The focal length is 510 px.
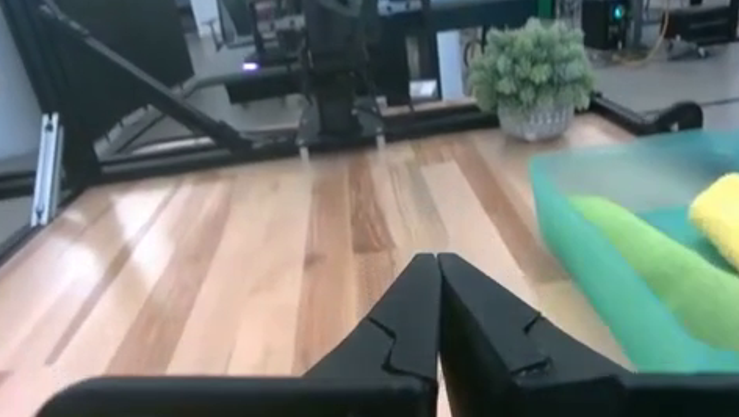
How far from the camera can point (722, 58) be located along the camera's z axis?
3395 mm

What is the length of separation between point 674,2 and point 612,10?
19.36 inches

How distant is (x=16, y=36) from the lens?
612 millimetres

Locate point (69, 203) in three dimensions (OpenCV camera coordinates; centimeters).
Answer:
(-39.5, -0.8, 67.9)

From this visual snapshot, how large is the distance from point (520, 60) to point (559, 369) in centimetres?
56.9

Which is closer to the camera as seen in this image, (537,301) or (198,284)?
(537,301)

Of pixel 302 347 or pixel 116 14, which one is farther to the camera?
pixel 116 14

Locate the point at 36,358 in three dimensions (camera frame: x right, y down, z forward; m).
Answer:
(-0.247, 0.111, 0.387)

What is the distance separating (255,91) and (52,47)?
0.415m

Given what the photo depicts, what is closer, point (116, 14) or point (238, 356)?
point (238, 356)

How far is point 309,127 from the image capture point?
719mm

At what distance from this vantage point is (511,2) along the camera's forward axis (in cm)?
106.4

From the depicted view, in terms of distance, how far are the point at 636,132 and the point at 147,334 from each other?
575 mm

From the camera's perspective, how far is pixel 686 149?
442 mm

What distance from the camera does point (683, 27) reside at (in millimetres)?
3819

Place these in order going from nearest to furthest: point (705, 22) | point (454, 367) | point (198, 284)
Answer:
point (454, 367), point (198, 284), point (705, 22)

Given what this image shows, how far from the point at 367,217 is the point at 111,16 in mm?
557

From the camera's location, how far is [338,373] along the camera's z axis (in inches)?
2.36

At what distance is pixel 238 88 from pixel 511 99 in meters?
0.610

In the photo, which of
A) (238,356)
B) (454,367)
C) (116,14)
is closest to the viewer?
(454,367)

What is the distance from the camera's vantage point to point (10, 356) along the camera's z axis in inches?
15.43

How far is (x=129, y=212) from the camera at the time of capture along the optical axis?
625 millimetres

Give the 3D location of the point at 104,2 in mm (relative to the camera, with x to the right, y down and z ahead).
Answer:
(-400, -310, 759)
